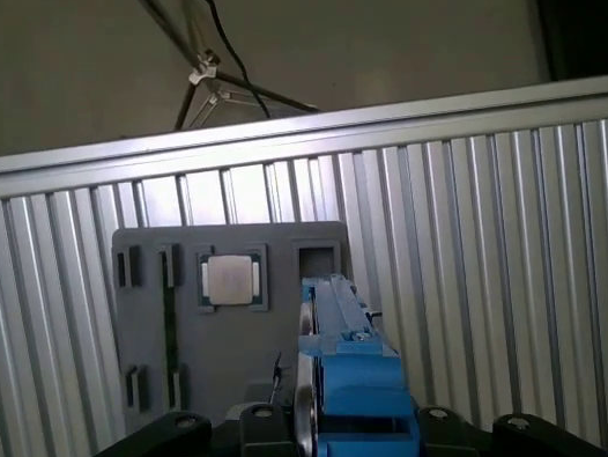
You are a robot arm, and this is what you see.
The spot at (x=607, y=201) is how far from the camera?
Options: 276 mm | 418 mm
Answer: 418 mm
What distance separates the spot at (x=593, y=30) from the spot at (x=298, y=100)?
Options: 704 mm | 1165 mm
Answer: 704 mm
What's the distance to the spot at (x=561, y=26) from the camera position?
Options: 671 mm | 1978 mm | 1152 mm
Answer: 1152 mm
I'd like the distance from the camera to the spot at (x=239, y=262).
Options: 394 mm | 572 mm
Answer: 394 mm
